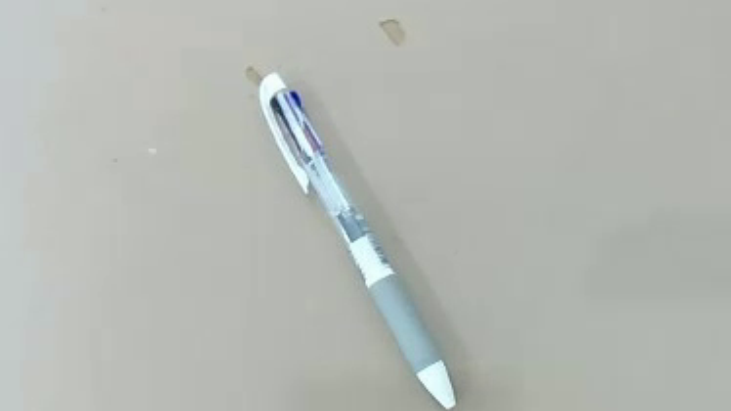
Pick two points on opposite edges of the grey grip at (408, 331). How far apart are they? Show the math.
Actual size ≈ 3.4 cm
Opposite edges: (381, 280), (427, 366)
Apparent size = √((427 − 381)² + (366 − 280)²) = 98 px
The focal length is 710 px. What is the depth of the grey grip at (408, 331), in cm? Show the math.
Distance from the camera = focal length × actual size / apparent size = 710 × 3.4 / 98 = 24.6 cm
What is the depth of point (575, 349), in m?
0.242
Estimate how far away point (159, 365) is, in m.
0.263
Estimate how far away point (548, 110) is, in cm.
25.3
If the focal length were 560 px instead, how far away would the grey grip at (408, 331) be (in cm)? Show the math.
Distance from the camera = focal length × actual size / apparent size = 560 × 3.4 / 98 = 19.4 cm
